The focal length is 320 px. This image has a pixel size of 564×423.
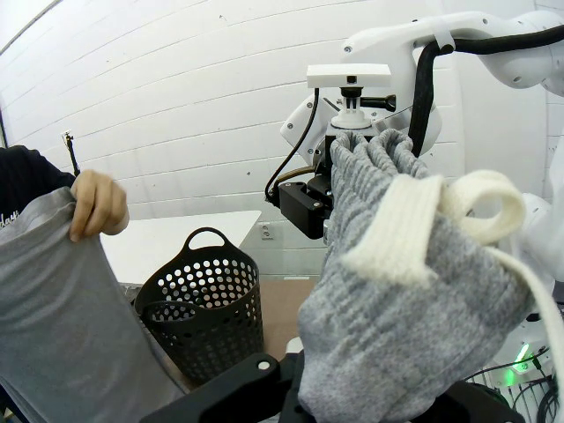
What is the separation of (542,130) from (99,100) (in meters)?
2.825

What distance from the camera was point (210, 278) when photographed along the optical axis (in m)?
0.681

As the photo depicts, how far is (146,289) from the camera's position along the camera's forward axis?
0.575 metres

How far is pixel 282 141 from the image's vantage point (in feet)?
5.644

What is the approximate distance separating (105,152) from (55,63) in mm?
902

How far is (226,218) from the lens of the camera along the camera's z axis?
1.417 metres

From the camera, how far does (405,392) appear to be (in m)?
0.063

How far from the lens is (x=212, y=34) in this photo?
1581mm

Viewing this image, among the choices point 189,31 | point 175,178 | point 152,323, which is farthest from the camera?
point 175,178

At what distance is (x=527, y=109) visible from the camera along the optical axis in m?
1.310

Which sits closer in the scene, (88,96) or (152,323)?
(152,323)

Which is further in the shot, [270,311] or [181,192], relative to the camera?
[181,192]

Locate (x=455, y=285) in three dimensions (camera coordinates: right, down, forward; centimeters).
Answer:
(3.8, 1.5, 6.1)

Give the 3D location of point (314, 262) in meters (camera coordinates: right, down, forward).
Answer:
(0.211, 0.296, 2.005)

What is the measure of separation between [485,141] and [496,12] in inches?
30.08

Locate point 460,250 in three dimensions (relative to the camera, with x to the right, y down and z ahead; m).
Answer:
(0.038, 0.007, 0.060)

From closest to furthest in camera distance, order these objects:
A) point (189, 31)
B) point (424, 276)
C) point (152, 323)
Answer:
point (424, 276) → point (152, 323) → point (189, 31)

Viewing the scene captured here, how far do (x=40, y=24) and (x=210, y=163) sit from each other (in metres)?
1.959

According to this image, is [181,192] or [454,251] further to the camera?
[181,192]

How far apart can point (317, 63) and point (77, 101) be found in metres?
1.724

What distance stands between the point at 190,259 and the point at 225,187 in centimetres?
126.0

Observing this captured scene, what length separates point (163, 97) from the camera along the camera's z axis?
5.816 ft

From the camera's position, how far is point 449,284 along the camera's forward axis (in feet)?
0.200
